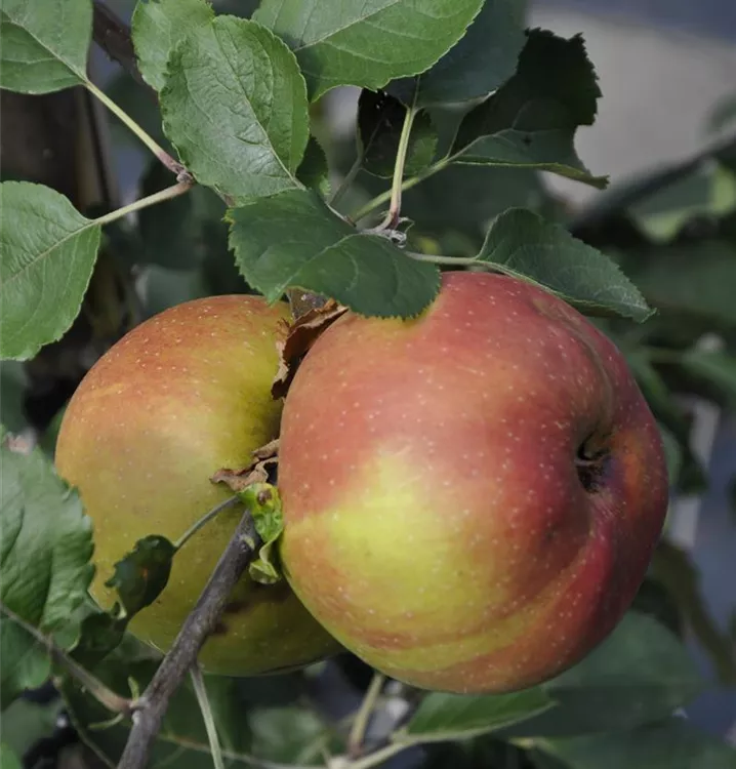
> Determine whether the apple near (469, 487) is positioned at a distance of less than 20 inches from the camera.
yes
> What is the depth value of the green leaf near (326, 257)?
10.7 inches
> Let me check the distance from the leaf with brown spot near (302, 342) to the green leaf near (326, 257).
1.4 inches
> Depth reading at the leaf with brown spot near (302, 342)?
12.0 inches
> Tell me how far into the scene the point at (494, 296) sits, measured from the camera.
11.3 inches
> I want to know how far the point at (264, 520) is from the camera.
11.3 inches
